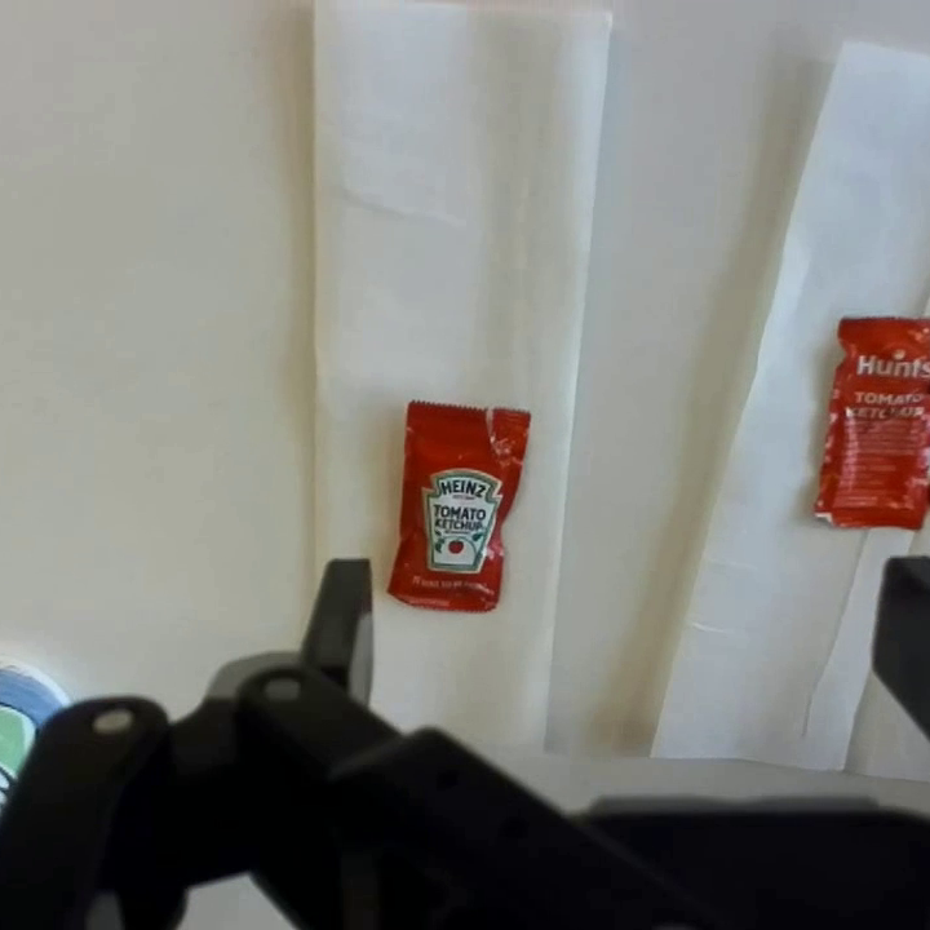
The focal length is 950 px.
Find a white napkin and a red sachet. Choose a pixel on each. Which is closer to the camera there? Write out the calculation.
White napkin: pixel (460, 88), depth ≈ 26.9 cm
Red sachet: pixel (465, 441), depth ≈ 29.9 cm
Compare the depths: 26.9 < 29.9
Closer: white napkin
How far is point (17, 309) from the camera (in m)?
0.286
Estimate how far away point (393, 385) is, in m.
0.296
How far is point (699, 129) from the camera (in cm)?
27.5
